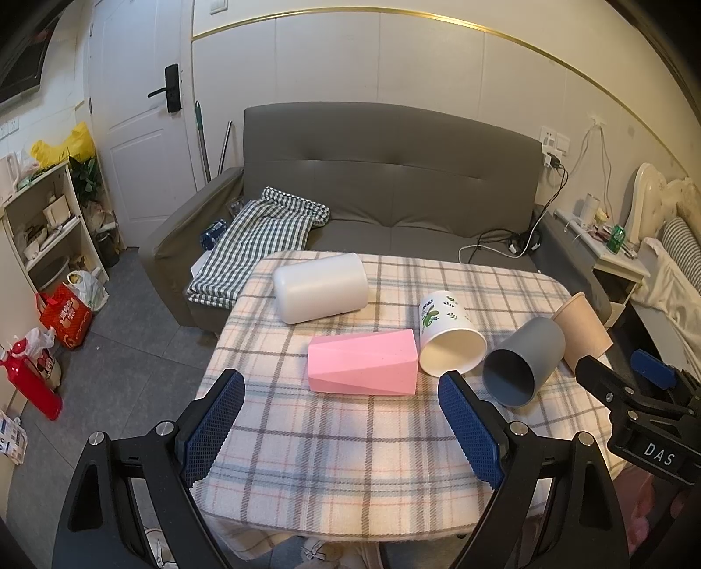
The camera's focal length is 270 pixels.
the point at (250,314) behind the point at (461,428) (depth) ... 25 centimeters
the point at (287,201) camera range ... 93 centimeters
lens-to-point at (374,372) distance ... 22 centimeters
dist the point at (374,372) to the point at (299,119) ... 92 centimeters
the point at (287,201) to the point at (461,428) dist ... 96 centimeters
